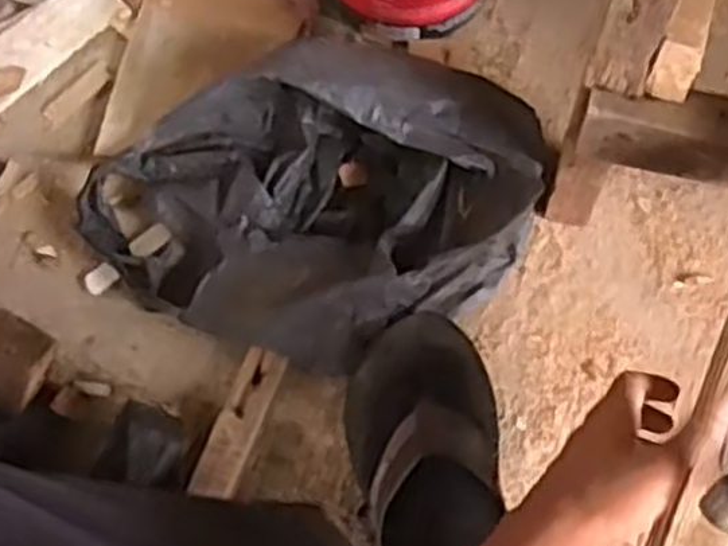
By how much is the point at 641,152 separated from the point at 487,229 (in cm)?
12.7

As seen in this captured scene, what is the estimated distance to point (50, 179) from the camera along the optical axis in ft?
2.682

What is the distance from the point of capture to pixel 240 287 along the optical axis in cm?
72.9

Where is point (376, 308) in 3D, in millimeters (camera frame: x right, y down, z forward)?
(12, 23, 688)

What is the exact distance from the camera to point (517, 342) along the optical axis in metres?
0.748

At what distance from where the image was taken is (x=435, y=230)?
73.3 cm

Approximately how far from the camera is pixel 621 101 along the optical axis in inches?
23.60

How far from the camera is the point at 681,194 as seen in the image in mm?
780

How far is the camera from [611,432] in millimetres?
546

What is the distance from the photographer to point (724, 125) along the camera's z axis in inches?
23.24

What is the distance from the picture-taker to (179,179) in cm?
78.8

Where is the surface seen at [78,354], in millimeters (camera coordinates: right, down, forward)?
(-213, 59, 779)

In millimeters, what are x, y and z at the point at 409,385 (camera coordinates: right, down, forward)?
(36, 78, 702)
